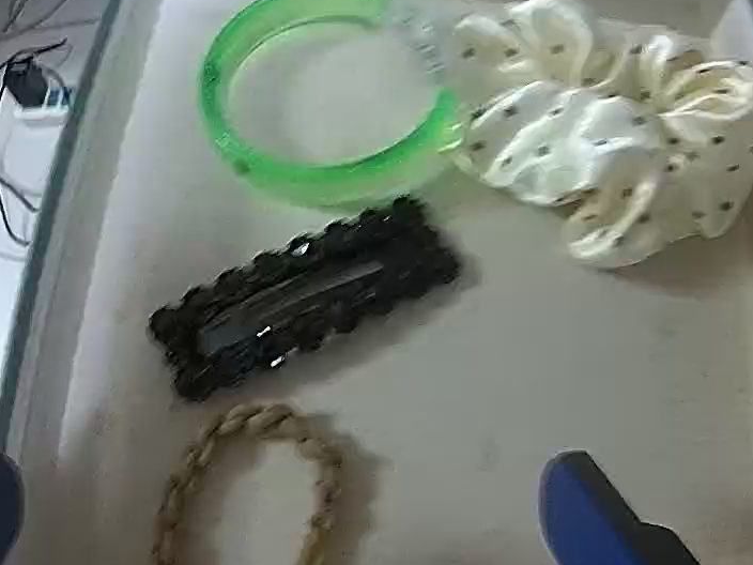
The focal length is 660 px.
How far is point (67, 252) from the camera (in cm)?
16.7
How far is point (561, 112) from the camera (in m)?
0.163
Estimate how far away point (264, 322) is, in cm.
16.5
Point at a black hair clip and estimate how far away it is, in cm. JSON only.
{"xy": [233, 329], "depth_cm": 16.5}
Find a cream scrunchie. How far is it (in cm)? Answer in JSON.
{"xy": [644, 139], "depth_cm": 14.5}
